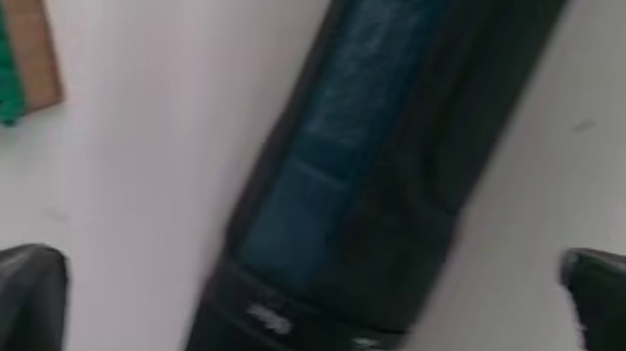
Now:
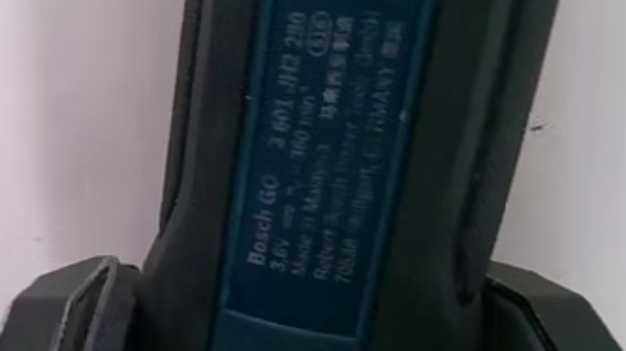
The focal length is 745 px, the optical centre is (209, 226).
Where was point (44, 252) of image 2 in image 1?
hidden
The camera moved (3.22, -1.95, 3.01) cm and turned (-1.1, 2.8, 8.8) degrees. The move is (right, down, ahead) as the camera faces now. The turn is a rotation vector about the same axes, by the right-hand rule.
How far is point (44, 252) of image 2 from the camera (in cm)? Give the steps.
Match in image 1: hidden, so can't triangulate
Depth ≈ 12.7 cm
